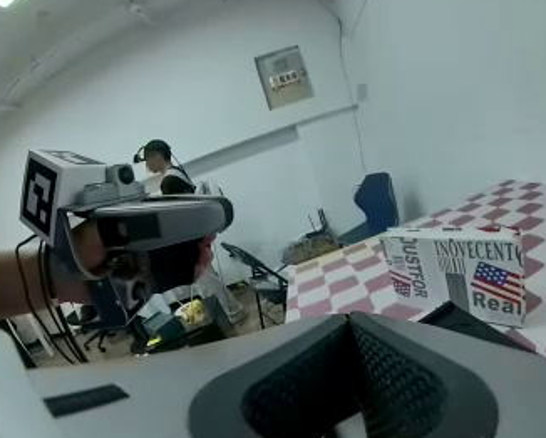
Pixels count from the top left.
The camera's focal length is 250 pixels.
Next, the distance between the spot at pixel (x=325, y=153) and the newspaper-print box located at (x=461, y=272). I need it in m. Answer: 2.3 m
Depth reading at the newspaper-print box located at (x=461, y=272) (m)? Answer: 0.3 m
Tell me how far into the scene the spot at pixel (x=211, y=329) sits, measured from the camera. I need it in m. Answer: 1.5 m
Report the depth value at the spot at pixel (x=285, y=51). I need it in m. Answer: 2.2 m
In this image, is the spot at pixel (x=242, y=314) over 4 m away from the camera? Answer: no
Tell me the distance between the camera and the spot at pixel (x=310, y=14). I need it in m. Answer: 2.1 m
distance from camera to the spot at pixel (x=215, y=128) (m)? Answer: 2.5 m
